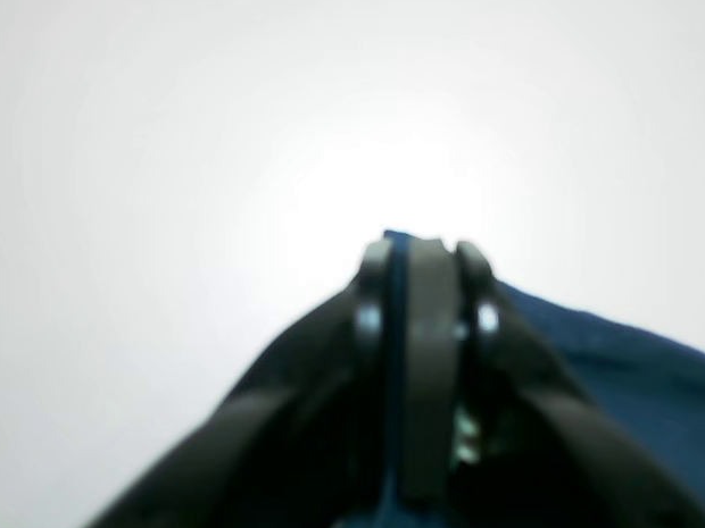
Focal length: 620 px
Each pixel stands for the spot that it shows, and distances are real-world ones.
how far away is pixel (173, 51) from pixel (202, 307)
Answer in a sentence.
That's roughly 66 millimeters.
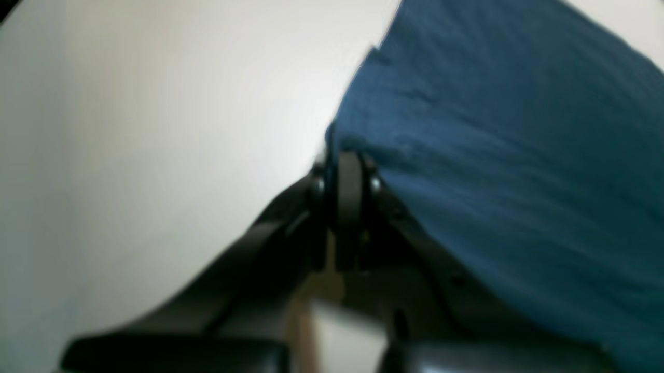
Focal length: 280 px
how far away is pixel (64, 224) from pixel (129, 248)
Answer in a sentence.
That's roughly 43 millimeters.
